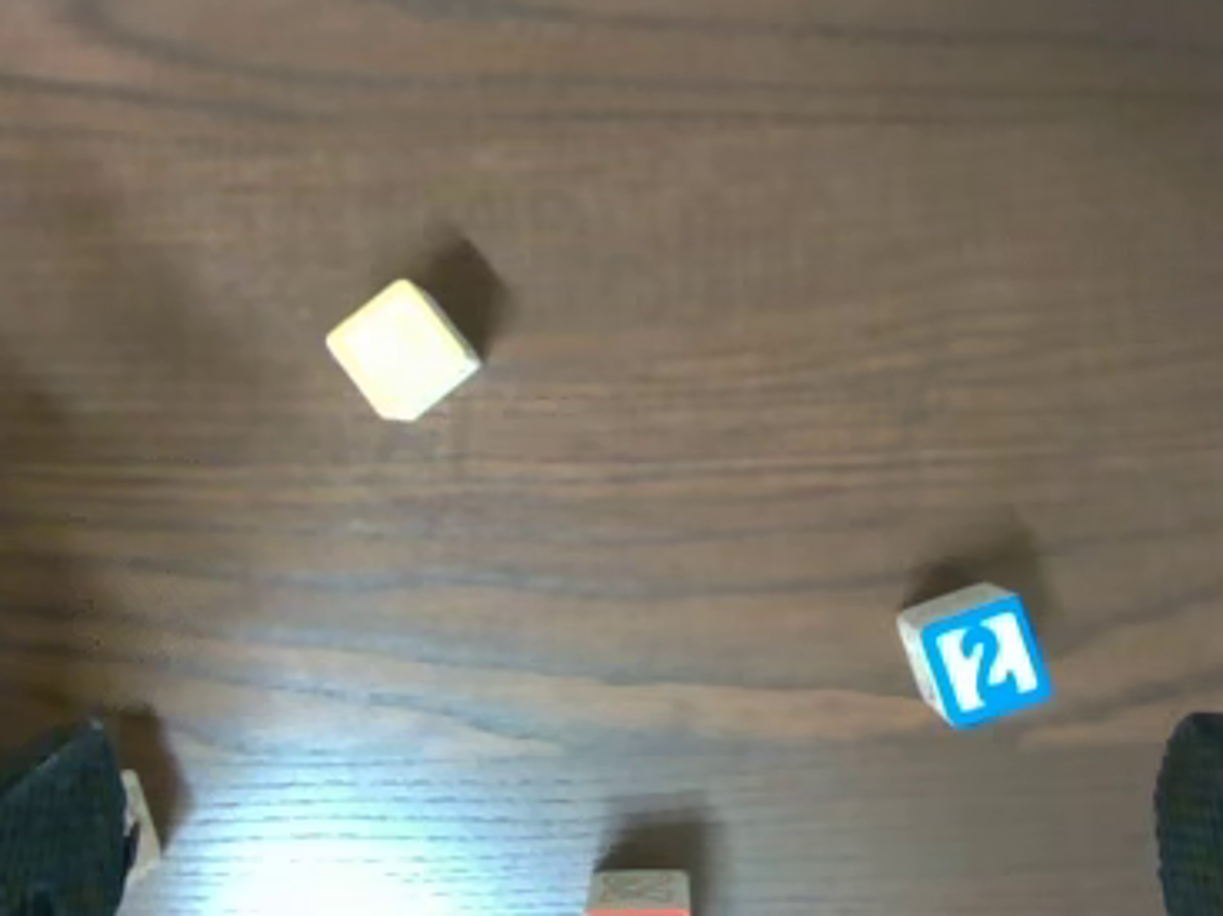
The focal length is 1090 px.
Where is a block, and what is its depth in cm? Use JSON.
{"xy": [964, 631], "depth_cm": 29.8}
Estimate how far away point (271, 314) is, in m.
0.343
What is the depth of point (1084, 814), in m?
0.324
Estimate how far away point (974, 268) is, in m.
0.335
